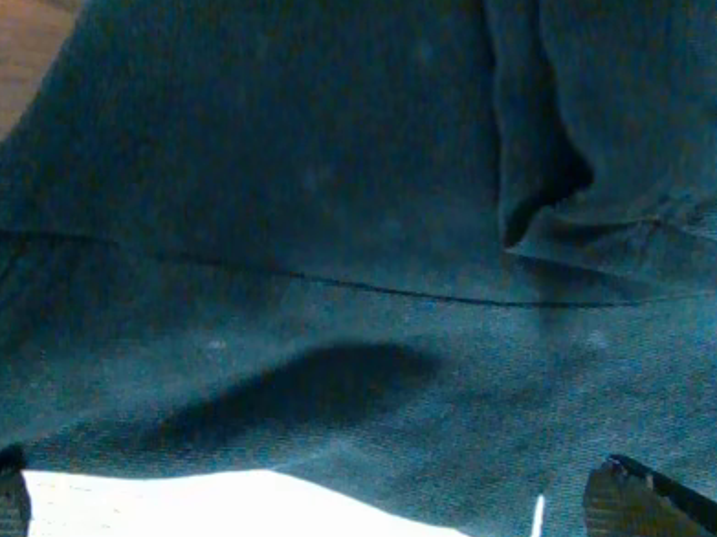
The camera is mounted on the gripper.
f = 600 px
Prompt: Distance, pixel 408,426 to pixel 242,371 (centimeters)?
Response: 4 centimeters

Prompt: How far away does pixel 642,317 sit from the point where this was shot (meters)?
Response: 0.13 meters

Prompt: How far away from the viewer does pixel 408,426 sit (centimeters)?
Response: 13 centimeters

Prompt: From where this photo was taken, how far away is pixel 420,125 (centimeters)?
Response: 11 centimeters

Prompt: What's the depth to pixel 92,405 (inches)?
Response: 4 inches

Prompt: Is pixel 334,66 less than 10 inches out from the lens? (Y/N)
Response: Y

